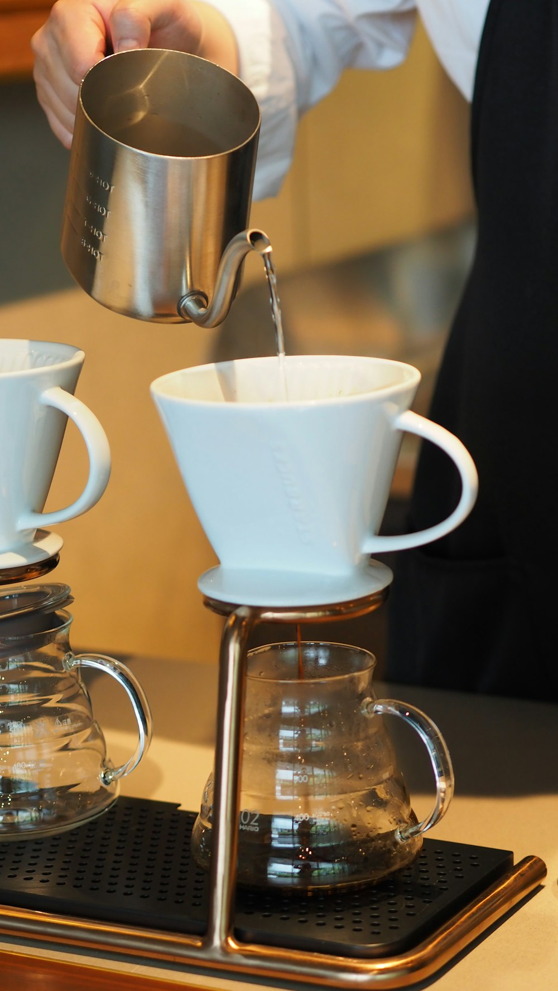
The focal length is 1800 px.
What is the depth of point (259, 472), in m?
0.780
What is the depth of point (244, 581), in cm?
80.6
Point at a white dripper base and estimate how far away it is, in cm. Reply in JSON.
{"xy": [293, 586], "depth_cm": 79.5}
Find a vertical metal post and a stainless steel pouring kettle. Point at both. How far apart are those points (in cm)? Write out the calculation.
Vertical metal post: at (227, 775), depth ~ 80.1 cm
Stainless steel pouring kettle: at (161, 185), depth ~ 88.4 cm
Difference in the image plane ~ 27.9 cm
Depth difference = 88.4 - 80.1 = 8.3 cm
Total distance = sqrt(difference in the image plane**2 + depth difference**2) = sqrt(27.9**2 + 8.3**2) = 29.1 cm
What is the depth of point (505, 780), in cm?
104.2
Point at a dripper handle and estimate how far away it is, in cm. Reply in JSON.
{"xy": [94, 453], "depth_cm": 86.4}
